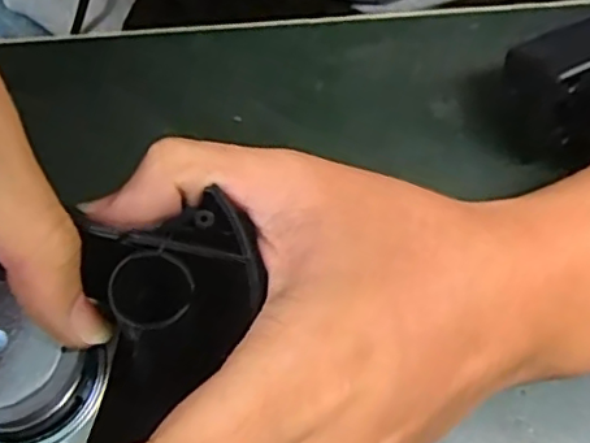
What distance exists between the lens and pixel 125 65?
0.278m

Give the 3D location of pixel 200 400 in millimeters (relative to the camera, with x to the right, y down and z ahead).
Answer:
(-19, 36, 144)

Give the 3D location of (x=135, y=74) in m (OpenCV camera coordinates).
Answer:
(-0.060, -0.055, 0.277)

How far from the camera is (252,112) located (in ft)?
0.903

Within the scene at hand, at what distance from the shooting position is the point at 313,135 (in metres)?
0.275

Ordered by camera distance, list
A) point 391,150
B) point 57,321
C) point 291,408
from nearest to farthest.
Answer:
1. point 291,408
2. point 57,321
3. point 391,150

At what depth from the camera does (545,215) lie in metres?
0.206

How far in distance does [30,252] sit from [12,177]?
1.8cm

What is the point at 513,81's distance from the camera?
26.4 cm

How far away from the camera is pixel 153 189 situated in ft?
0.635

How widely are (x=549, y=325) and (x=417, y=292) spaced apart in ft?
0.157

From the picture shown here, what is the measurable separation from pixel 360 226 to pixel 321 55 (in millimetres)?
118

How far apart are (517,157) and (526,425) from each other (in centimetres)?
9.5

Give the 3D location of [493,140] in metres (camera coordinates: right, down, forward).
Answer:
(0.070, -0.028, 0.280)

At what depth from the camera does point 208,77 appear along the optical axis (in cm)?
27.8

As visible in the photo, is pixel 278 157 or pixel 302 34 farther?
pixel 302 34

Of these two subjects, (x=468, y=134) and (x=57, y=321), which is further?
(x=468, y=134)

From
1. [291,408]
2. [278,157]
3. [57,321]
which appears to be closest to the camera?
[291,408]

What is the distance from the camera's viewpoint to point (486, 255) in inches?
7.65

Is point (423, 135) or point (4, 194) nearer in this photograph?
point (4, 194)

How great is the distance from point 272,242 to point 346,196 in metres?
0.022

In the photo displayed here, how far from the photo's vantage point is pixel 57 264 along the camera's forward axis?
0.171m

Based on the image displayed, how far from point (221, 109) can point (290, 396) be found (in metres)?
0.150
